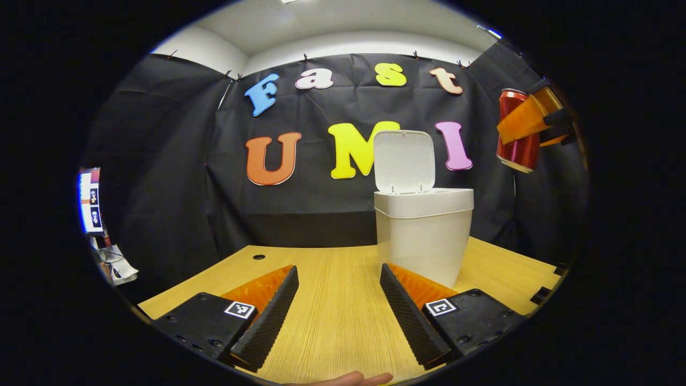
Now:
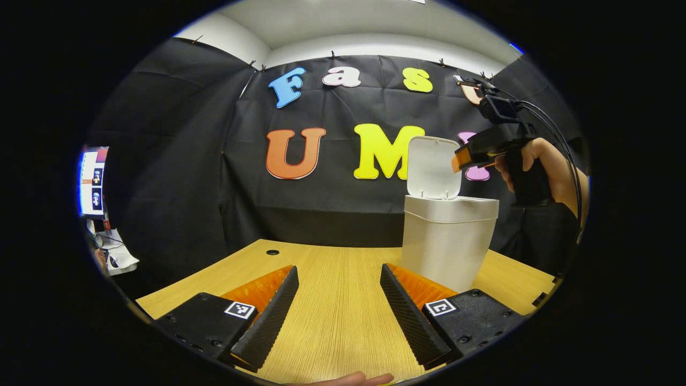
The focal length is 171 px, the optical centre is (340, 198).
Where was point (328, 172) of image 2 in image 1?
[306, 175]
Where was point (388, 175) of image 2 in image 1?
[365, 172]
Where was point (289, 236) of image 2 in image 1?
[274, 240]
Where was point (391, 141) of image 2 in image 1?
[365, 139]
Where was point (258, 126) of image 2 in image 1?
[236, 135]
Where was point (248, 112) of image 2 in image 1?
[227, 122]
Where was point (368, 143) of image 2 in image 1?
[343, 142]
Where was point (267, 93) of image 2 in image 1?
[244, 101]
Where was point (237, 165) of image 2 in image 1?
[220, 175]
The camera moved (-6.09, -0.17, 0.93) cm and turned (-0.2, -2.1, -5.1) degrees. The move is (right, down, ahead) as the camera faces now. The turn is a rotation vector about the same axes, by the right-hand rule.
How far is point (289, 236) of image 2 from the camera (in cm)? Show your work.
Same point in image 1: (274, 240)
Lens distortion: too large to triangulate
Estimated depth ≈ 72.1 cm
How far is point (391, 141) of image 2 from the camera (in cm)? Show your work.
Same point in image 1: (365, 139)
Lens distortion: too large to triangulate
Estimated depth ≈ 70.6 cm
